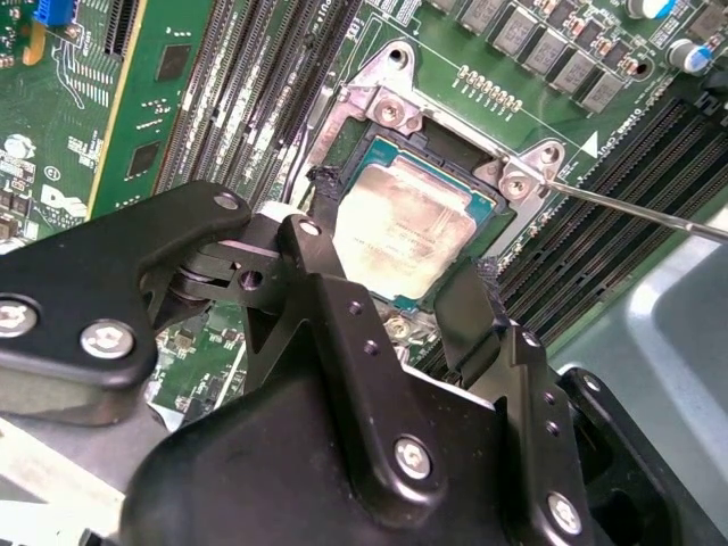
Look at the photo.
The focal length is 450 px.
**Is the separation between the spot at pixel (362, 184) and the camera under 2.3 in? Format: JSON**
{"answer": false}

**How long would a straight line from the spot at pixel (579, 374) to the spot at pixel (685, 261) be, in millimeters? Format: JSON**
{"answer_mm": 79}

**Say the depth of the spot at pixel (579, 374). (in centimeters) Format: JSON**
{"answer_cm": 11.4}

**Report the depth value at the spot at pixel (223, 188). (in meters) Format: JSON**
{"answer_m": 0.107}

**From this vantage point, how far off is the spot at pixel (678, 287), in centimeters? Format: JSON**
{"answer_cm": 15.8}

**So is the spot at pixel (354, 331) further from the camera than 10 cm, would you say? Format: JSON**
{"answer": false}

